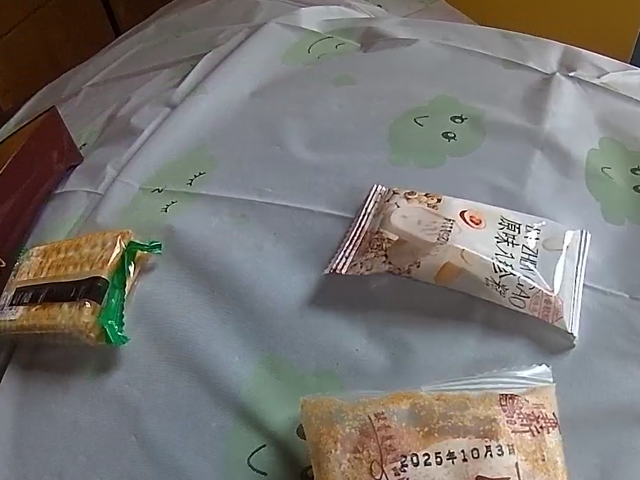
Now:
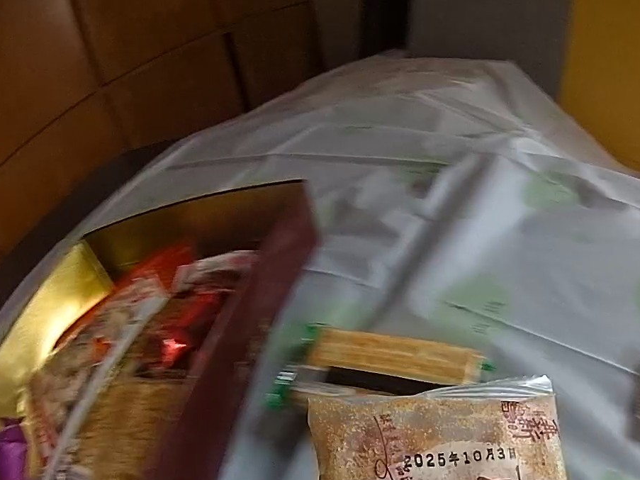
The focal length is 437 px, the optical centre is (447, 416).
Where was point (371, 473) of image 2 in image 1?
moved
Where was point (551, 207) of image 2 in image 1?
[317, 60]
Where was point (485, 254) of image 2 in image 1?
[211, 124]
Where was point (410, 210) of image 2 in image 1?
[163, 102]
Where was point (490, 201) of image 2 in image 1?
[238, 68]
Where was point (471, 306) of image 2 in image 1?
[171, 183]
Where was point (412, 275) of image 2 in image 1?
[125, 168]
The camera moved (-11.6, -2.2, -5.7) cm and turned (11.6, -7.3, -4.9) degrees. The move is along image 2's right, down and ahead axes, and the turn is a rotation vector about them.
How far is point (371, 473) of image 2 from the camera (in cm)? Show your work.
Same point in image 1: it moved, so can't triangulate
Depth ≈ 10.6 cm
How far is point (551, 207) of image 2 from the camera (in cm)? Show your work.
Same point in image 1: (317, 60)
Lens distortion: too large to triangulate
Depth ≈ 30.6 cm
